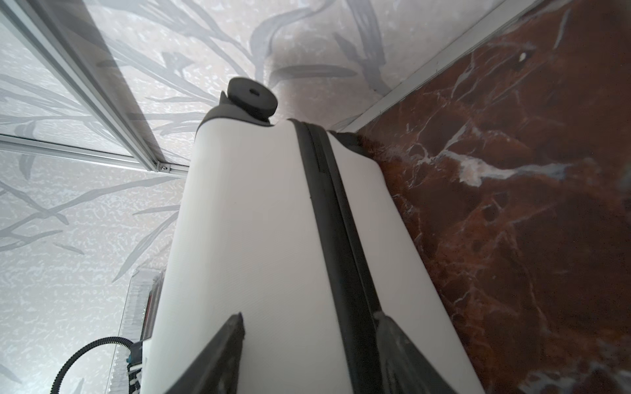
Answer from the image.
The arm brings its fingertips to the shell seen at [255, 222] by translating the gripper three centimetres left, one centimetre up and six centimetres forward.
